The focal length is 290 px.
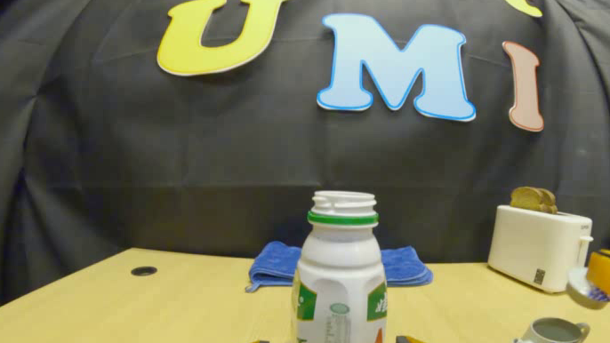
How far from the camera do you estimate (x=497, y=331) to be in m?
0.259

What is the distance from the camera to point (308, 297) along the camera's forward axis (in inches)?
5.78

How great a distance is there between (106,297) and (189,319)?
18.7 cm

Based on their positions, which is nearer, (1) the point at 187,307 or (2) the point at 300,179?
(1) the point at 187,307

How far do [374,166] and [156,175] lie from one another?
50.1 cm

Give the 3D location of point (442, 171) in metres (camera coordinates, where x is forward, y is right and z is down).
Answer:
(0.576, 0.300, -0.010)

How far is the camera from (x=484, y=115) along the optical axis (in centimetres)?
57.1

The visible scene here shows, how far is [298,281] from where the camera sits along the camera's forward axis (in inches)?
6.11

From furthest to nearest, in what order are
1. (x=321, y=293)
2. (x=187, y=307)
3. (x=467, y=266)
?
(x=467, y=266) > (x=187, y=307) > (x=321, y=293)

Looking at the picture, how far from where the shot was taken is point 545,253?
1.244 ft

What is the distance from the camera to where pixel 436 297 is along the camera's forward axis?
395mm

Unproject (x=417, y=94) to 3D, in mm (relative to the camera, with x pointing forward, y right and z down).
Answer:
(570, 237, -200)

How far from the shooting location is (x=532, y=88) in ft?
1.881

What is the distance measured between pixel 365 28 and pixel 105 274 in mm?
826

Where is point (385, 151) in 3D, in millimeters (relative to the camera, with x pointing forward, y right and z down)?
(579, 166, -51)

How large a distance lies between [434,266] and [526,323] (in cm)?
30.6

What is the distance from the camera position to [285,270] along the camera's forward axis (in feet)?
1.575

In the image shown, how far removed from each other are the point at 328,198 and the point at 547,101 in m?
0.825

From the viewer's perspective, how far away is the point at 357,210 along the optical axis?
152mm

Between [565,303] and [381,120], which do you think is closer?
[565,303]

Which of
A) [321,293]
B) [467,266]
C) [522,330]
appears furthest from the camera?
[467,266]

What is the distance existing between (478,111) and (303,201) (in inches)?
18.69

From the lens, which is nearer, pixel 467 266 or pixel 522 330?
pixel 522 330
